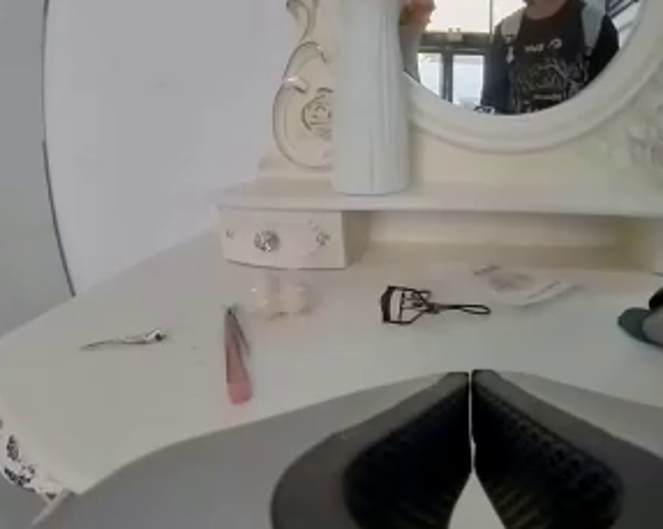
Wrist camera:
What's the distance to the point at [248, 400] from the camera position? Somewhere near 24.6 cm.
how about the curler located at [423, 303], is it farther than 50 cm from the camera no
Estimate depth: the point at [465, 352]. Around 25.6 cm.
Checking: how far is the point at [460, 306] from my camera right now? Maybe 31.4 cm.
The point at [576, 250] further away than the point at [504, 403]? yes
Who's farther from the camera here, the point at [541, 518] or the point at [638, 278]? The point at [638, 278] is farther.
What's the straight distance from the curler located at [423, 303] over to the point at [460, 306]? Around 3.9 cm, point to point.
